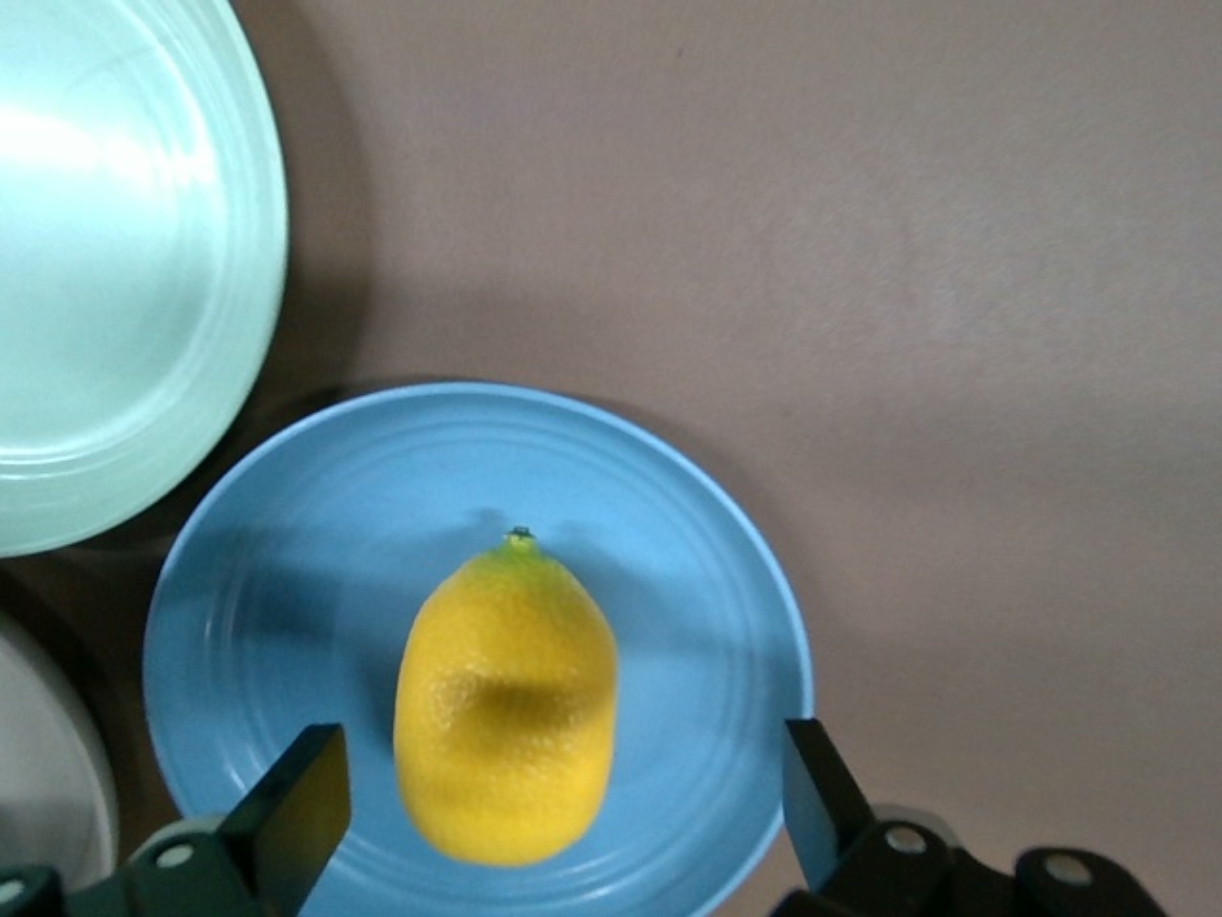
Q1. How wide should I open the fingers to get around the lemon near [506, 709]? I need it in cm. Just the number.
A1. 5.7

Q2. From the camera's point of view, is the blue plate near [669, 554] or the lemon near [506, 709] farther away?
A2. blue plate

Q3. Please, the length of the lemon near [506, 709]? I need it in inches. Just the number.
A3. 3.4

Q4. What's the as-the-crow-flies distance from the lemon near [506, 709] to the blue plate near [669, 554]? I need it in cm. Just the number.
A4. 6.9

